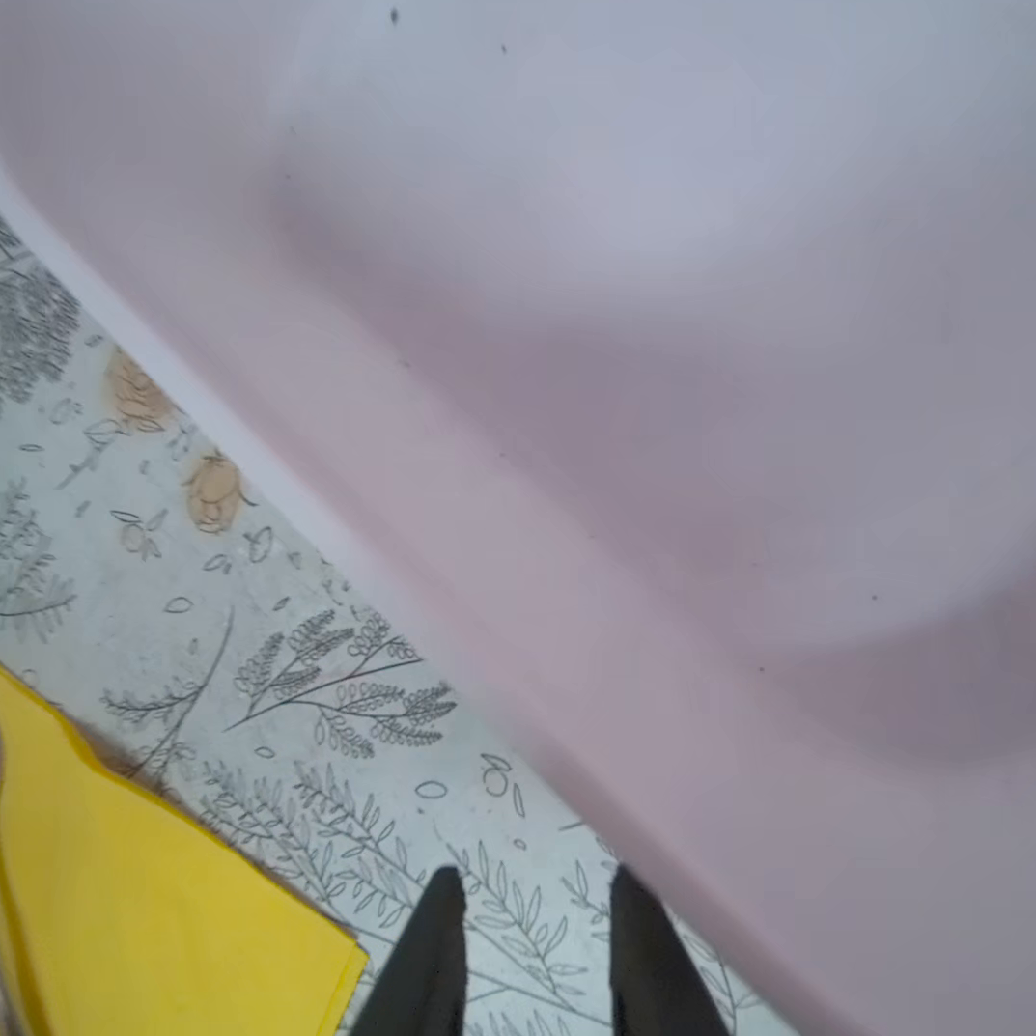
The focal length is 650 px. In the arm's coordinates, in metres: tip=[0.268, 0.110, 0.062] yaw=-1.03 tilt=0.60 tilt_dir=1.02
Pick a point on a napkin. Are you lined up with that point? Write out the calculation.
Napkin: pixel (144, 925)
Spot straight below the gripper: (598, 803)
Gap right in the picture ≈ -0.127 m
Gap up in the picture ≈ -0.042 m
Picture right, in the arm's axes = (cos(yaw), sin(yaw)) = (cos(-1.03), sin(-1.03)) = (0.515, -0.857)
Picture up, in the arm's axes = (-sin(yaw), cos(yaw)) = (0.857, 0.515)
Move = gap right × picture right + gap up × picture up = -0.127 × (0.515, -0.857) + (-0.042) × (0.857, 0.515) = (-0.101, 0.087) m
Target = tip + move = (0.268, 0.110) + (-0.101, 0.087) = (0.167, 0.197) m
Distance to move = √((-0.101)² + 0.087²) = 0.133 m
Lined up (within 0.02 m)? 0.133 ≥ 0.02, so no
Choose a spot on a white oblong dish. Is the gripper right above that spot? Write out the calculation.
White oblong dish: pixel (723, 375)
Spot straight below the gripper: (598, 803)
Gap right in the picture ≈ 0.027 m
Gap up in the picture ≈ 0.084 m
Picture right, in the arm's axes = (cos(yaw), sin(yaw)) = (cos(-1.03), sin(-1.03)) = (0.515, -0.857)
Picture up, in the arm's axes = (-sin(yaw), cos(yaw)) = (0.857, 0.515)
Move = gap right × picture right + gap up × picture up = 0.027 × (0.515, -0.857) + 0.084 × (0.857, 0.515) = (0.086, 0.020) m
Target = tip + move = (0.268, 0.110) + (0.086, 0.020) = (0.354, 0.130) m
Distance to move = √(0.086² + 0.020²) = 0.088 m
Lined up (within 0.02 m)? 0.088 ≥ 0.02, so no
